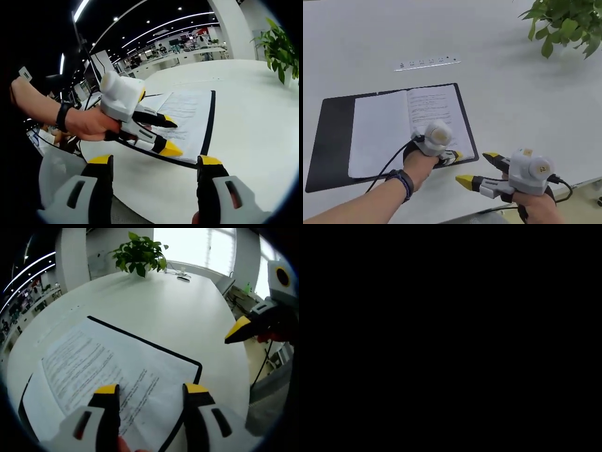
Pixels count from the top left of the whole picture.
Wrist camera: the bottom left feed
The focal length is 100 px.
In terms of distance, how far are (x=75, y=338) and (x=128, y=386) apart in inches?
6.52

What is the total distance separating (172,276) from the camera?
721 millimetres

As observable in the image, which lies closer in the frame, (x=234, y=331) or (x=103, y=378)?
(x=234, y=331)

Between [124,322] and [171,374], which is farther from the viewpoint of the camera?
[124,322]

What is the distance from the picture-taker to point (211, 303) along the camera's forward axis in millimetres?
352

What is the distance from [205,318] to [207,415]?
275mm

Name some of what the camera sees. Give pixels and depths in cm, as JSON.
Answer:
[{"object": "printed page", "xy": [93, 363], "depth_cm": 13.9}]

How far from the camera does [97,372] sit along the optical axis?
0.424 feet

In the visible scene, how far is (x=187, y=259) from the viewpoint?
144.3 cm

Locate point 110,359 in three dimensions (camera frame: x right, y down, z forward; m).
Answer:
(-0.064, 0.032, 0.147)

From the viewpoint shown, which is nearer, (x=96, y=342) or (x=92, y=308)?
(x=96, y=342)

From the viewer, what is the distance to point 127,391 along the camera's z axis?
113 millimetres

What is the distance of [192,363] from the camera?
6.06 inches

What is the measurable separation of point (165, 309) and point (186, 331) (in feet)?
0.338

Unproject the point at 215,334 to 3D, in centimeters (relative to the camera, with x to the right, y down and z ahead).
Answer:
(16.4, -1.4, 20.9)

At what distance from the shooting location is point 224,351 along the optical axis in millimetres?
172

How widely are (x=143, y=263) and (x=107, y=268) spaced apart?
8.569 feet

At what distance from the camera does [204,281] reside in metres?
0.772
